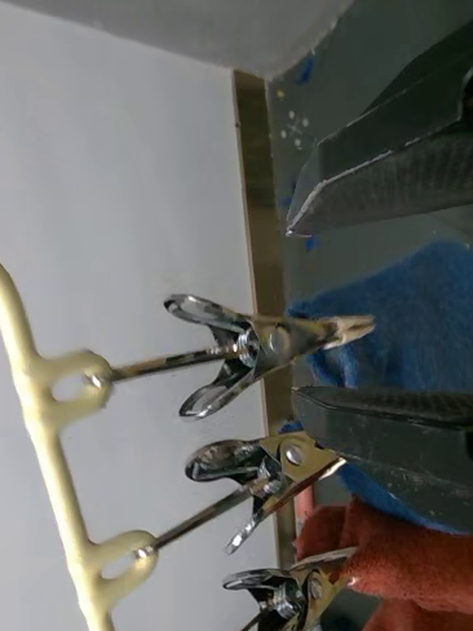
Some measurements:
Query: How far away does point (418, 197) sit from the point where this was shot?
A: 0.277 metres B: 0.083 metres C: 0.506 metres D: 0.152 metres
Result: B
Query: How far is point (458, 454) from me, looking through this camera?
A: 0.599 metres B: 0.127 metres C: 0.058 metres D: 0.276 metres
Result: C
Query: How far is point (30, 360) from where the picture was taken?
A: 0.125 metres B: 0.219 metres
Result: A
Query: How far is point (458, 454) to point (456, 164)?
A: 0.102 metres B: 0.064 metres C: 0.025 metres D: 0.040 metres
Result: D
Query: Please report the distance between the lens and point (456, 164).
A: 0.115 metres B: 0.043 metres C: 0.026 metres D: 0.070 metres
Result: D
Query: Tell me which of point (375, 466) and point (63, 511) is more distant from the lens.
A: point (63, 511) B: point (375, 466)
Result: A
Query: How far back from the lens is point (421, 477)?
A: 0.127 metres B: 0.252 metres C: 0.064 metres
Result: C
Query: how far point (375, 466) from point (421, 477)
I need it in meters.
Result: 0.009 metres
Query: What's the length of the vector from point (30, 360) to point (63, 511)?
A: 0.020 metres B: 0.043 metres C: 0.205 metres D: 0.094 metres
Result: B
